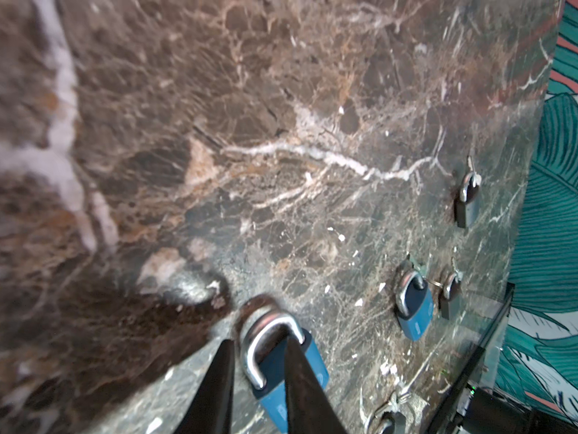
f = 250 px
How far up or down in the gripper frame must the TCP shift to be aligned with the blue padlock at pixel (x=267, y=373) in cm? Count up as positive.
-2.8
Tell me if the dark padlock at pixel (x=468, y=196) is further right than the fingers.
yes
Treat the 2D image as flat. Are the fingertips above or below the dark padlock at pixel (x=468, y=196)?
below
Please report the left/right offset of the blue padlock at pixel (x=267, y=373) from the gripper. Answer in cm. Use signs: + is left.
-0.6
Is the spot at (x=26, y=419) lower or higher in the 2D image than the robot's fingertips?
lower
